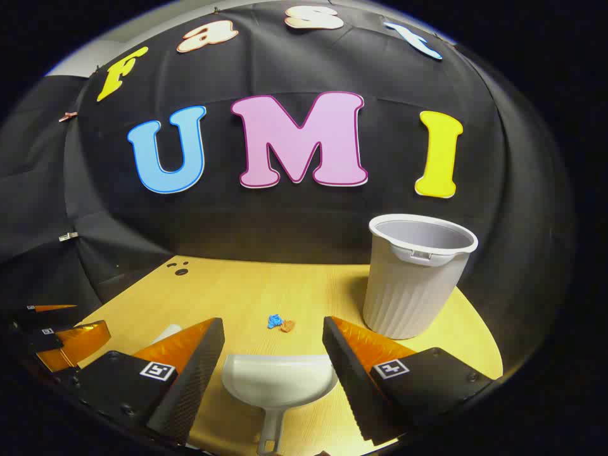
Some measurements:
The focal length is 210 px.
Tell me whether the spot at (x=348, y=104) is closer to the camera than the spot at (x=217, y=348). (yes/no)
No
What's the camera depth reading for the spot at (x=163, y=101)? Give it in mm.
424
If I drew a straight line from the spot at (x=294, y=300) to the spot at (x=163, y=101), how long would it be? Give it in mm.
816
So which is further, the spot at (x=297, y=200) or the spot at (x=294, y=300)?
spot at (x=297, y=200)
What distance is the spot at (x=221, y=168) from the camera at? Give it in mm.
548
